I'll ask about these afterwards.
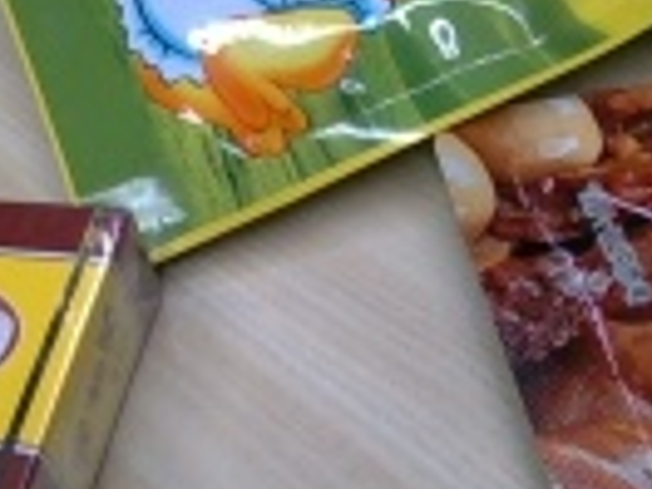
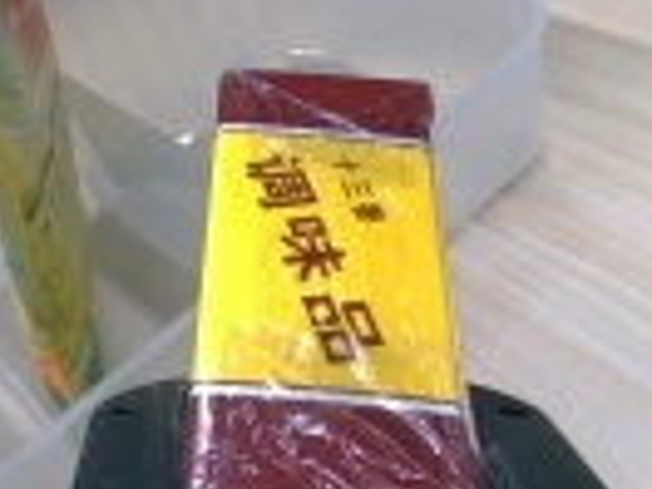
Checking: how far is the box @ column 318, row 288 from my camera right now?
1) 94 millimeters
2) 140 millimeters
1
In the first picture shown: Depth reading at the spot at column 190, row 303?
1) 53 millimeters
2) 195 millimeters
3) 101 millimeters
2
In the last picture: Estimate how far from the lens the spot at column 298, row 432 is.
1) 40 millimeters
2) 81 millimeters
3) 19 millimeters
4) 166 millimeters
2
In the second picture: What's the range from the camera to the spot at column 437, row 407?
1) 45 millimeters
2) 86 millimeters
2
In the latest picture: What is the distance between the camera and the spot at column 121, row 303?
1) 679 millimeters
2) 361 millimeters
2
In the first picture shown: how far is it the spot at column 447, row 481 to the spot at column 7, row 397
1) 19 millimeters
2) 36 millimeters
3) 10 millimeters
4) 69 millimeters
4
